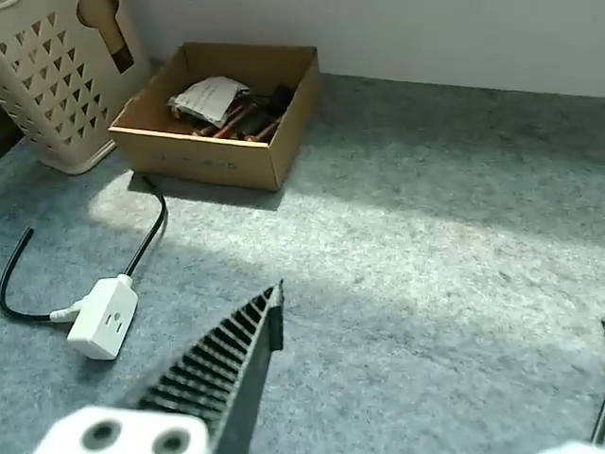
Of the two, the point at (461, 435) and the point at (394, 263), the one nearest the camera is the point at (461, 435).
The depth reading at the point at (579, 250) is 0.302 m.
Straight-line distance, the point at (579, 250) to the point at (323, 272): 0.180 m.
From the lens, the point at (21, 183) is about 0.399 m away.
